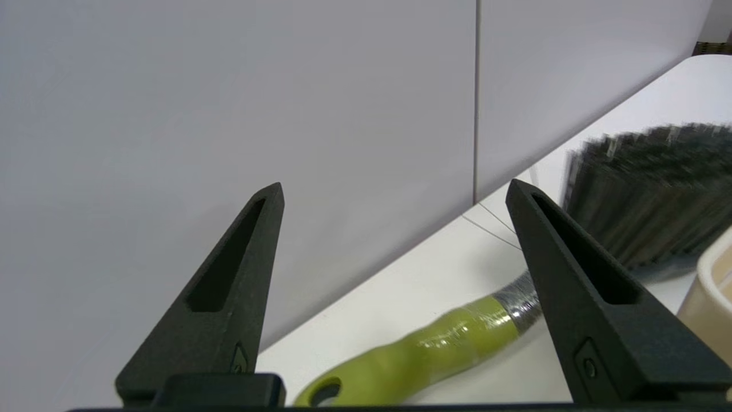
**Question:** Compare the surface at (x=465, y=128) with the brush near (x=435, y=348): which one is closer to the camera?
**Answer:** The brush near (x=435, y=348), by the look of it.

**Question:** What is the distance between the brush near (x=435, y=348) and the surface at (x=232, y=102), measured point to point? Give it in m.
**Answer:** roughly 0.156m

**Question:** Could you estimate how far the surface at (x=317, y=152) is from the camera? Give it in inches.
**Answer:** Close to 8.1in.

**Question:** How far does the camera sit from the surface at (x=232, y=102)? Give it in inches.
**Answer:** Approximately 6.6in.

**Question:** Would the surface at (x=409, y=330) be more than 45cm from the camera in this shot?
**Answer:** no

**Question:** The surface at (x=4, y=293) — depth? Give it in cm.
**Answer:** Roughly 14.8cm from the viewpoint.

